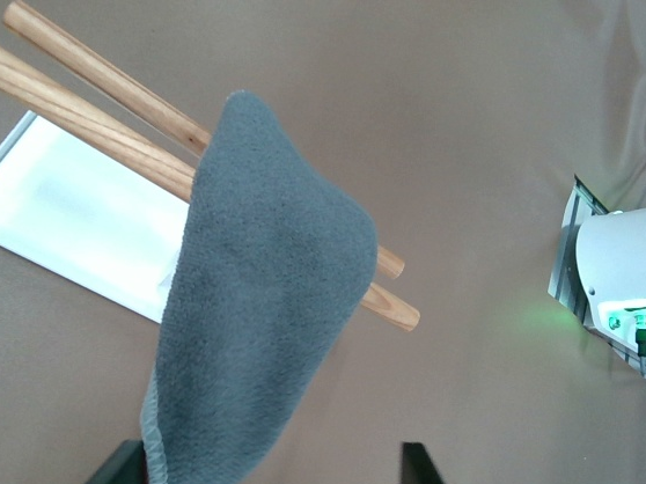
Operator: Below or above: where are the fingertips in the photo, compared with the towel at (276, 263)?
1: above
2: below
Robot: 2
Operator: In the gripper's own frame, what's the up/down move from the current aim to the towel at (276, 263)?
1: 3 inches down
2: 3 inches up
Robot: 2
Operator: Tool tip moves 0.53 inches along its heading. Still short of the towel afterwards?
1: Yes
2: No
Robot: 1
